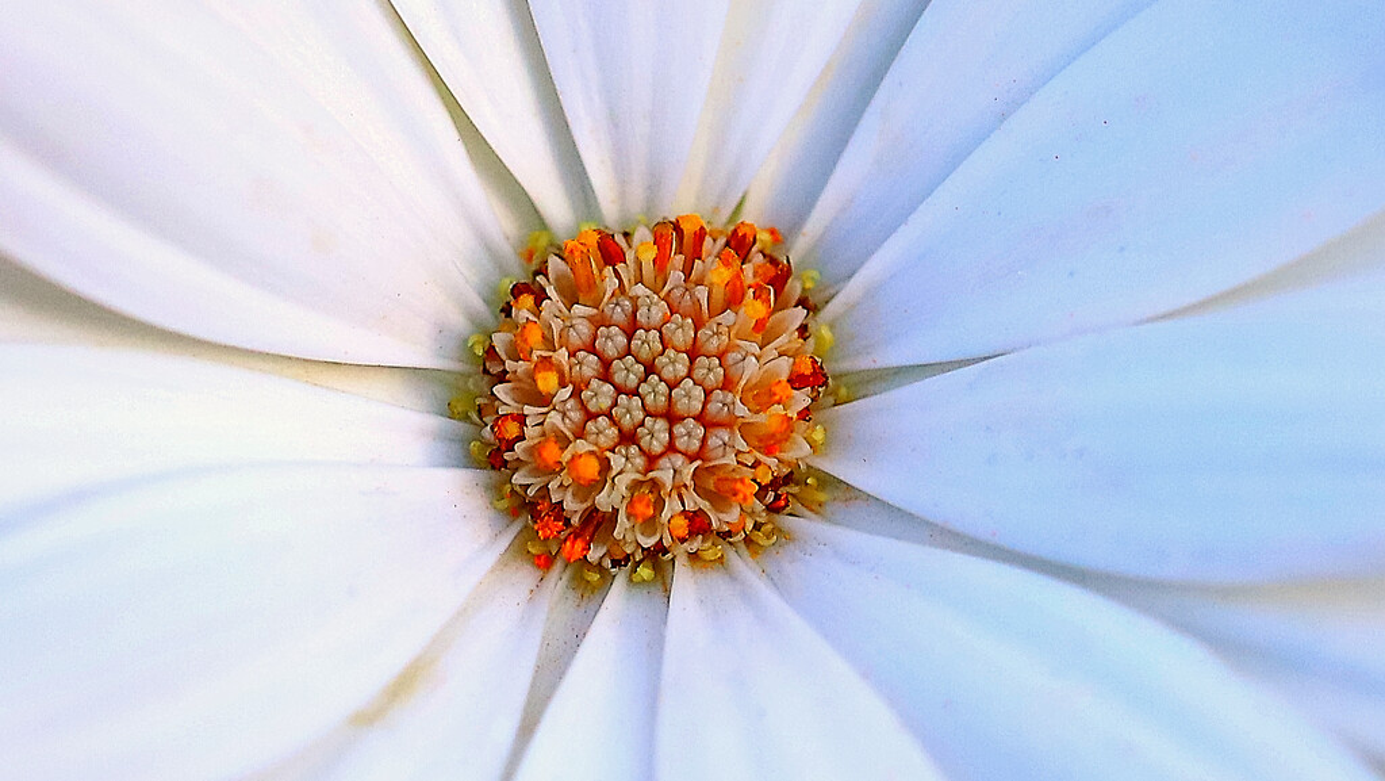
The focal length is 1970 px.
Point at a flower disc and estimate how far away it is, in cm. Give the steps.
Position in the image: (651, 393)
Opposite edges: (532, 551), (772, 232)
Span in the image = √((772 - 532)² + (551 - 232)²) = 399 px
Real span ≈ 1.3 cm
Depth = focal length × real span / span in the image = 1970 × 1.3 / 399 = 6.4 cm
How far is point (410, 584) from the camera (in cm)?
5.9
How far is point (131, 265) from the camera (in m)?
0.056
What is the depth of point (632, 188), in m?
0.066
